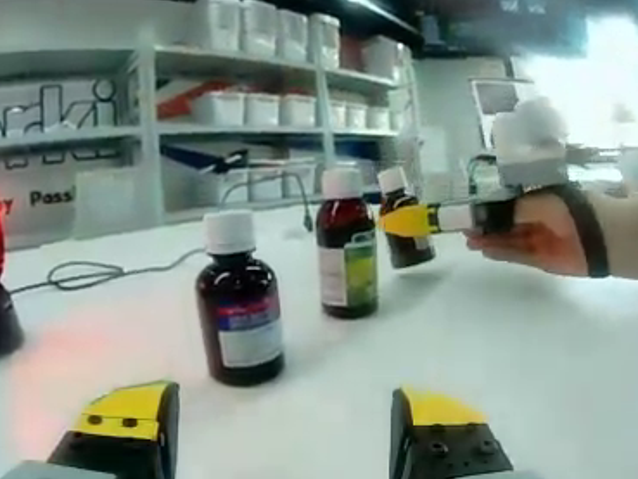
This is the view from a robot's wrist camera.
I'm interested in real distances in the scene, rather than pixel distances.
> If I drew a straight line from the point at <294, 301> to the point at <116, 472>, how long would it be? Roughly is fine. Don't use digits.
Twelve inches
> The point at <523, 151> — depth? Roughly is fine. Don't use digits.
Ten inches
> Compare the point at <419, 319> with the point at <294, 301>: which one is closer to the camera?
The point at <419, 319>
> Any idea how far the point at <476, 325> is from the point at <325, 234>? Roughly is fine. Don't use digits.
Six inches
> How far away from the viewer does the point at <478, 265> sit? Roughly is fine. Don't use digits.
Seventeen inches
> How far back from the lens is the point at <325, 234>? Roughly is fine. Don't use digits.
Twelve inches
